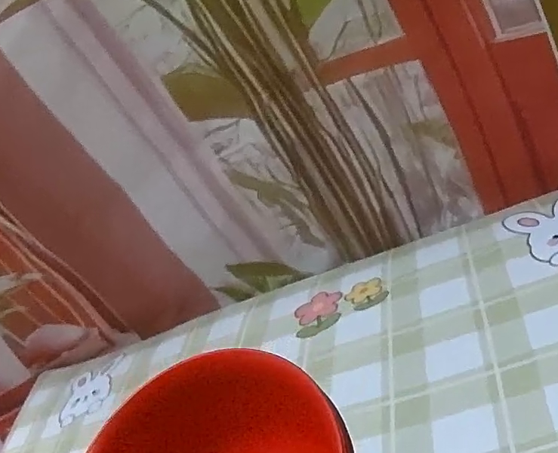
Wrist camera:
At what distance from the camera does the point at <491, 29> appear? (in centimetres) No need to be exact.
44 centimetres
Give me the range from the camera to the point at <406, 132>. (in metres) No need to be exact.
0.49 metres
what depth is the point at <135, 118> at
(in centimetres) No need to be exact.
50 centimetres
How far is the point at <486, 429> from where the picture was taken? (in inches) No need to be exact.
11 inches
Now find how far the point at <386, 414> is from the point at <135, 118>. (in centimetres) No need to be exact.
34 centimetres
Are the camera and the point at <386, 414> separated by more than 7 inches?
yes
